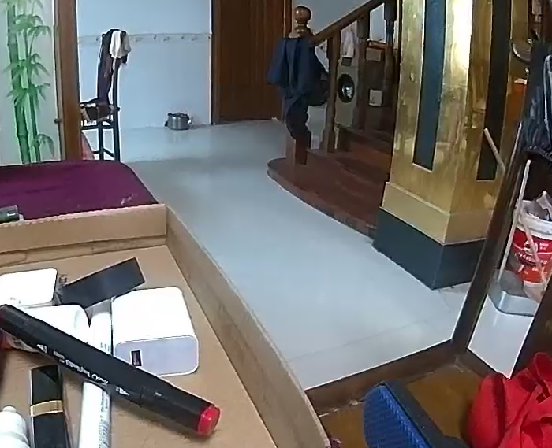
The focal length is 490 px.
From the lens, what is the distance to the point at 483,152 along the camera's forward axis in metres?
1.942

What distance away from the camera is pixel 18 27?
1.167m

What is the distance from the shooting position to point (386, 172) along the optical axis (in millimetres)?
2889

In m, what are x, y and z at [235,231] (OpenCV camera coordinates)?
(-0.206, 0.040, 2.467)

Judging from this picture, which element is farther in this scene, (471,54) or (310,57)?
(310,57)

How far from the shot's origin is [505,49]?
180.8 cm

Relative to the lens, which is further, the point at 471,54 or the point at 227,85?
the point at 227,85

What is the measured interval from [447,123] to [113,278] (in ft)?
6.158

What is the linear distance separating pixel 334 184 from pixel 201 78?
2.491 metres

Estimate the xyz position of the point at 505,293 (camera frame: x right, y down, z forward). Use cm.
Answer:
(101.7, 27.8, 193.3)

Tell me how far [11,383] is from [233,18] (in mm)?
5098

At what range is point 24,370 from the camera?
246 mm

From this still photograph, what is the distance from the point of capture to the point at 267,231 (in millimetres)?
2523

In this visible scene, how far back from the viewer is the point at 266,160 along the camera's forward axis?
12.580 feet

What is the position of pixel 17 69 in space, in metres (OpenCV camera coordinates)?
(-0.722, -0.464, 1.209)

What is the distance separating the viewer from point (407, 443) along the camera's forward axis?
0.298 ft

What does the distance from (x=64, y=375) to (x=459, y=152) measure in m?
1.894

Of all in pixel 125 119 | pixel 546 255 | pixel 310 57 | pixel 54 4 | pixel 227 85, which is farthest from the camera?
pixel 227 85

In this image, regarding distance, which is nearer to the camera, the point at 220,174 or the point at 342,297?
the point at 342,297

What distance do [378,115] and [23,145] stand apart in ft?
8.893

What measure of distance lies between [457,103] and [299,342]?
112.9 cm

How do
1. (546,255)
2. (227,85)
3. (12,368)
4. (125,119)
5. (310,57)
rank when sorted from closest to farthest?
(12,368)
(546,255)
(310,57)
(125,119)
(227,85)

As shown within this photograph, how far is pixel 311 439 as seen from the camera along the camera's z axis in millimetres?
188
